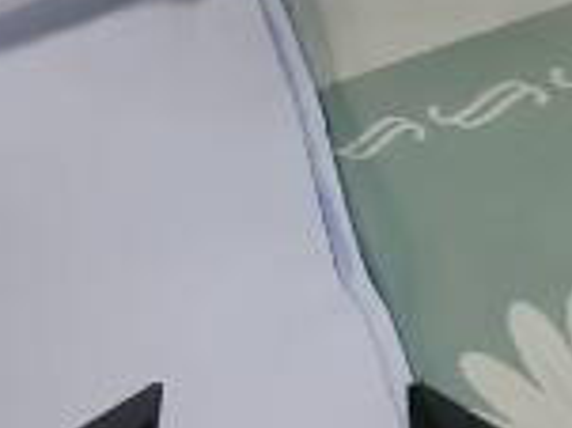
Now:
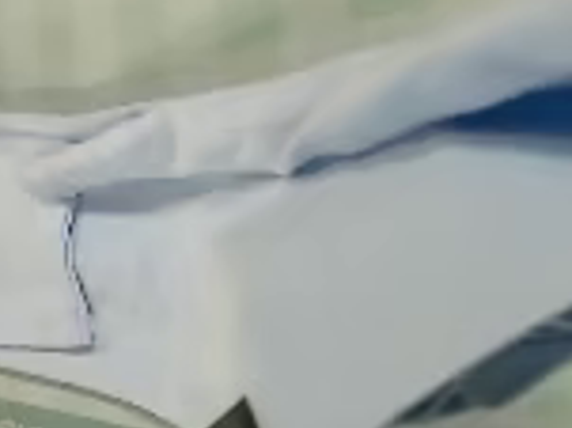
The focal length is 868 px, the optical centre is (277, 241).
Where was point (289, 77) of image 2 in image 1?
out of view
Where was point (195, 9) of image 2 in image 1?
out of view
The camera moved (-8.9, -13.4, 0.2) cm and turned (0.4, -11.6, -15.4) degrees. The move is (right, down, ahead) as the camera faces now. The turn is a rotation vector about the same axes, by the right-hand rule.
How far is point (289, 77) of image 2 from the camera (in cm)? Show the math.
Same point in image 1: out of view, so can't triangulate
Estimated depth ~ 37.8 cm
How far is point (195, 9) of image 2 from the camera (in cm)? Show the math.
Same point in image 1: out of view, so can't triangulate
Estimated depth ~ 41.8 cm
